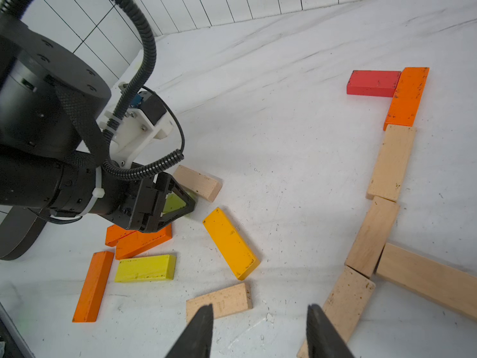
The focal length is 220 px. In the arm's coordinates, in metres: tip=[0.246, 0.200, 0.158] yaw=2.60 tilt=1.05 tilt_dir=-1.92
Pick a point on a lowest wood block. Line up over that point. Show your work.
Lowest wood block: at (476, 298)
Going straight down, the gripper lands at: (308, 327)
Offset right in the image ≈ 0.134 m
Offset up in the image ≈ 0.018 m
Image right, in the arm's axes = (cos(yaw), sin(yaw)) = (cos(2.60), sin(2.60)) = (-0.857, 0.516)
Image up, in the arm's axes = (-sin(yaw), cos(yaw)) = (-0.516, -0.857)
Move = offset right × image right + offset up × image up = 0.134 × (-0.857, 0.516) + 0.018 × (-0.516, -0.857) = (-0.124, 0.054) m
Goal = tip + move = (0.246, 0.200) + (-0.124, 0.054) = (0.122, 0.254) m
Length of the move = √((-0.124)² + 0.054²) = 0.135 m
Already lined up (within 0.02 m)? 0.135 ≥ 0.02, so no
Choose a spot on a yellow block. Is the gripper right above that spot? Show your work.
Yellow block: at (240, 258)
Going straight down, the gripper lands at: (308, 327)
Offset right in the image ≈ -0.068 m
Offset up in the image ≈ 0.064 m
Image right, in the arm's axes = (cos(yaw), sin(yaw)) = (cos(2.60), sin(2.60)) = (-0.857, 0.516)
Image up, in the arm's axes = (-sin(yaw), cos(yaw)) = (-0.516, -0.857)
Move = offset right × image right + offset up × image up = -0.068 × (-0.857, 0.516) + 0.064 × (-0.516, -0.857) = (0.025, -0.090) m
Goal = tip + move = (0.246, 0.200) + (0.025, -0.090) = (0.271, 0.110) m
Length of the move = √(0.025² + (-0.090)²) = 0.093 m
Lined up (within 0.02 m)? 0.093 ≥ 0.02, so no
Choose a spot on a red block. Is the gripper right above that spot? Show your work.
Red block: at (375, 83)
Going straight down, the gripper lands at: (308, 327)
Offset right in the image ≈ 0.124 m
Offset up in the image ≈ 0.262 m
Image right, in the arm's axes = (cos(yaw), sin(yaw)) = (cos(2.60), sin(2.60)) = (-0.857, 0.516)
Image up, in the arm's axes = (-sin(yaw), cos(yaw)) = (-0.516, -0.857)
Move = offset right × image right + offset up × image up = 0.124 × (-0.857, 0.516) + 0.262 × (-0.516, -0.857) = (-0.241, -0.161) m
Goal = tip + move = (0.246, 0.200) + (-0.241, -0.161) = (0.005, 0.039) m
Length of the move = √((-0.241)² + (-0.161)²) = 0.290 m
Lined up (within 0.02 m)? 0.290 ≥ 0.02, so no
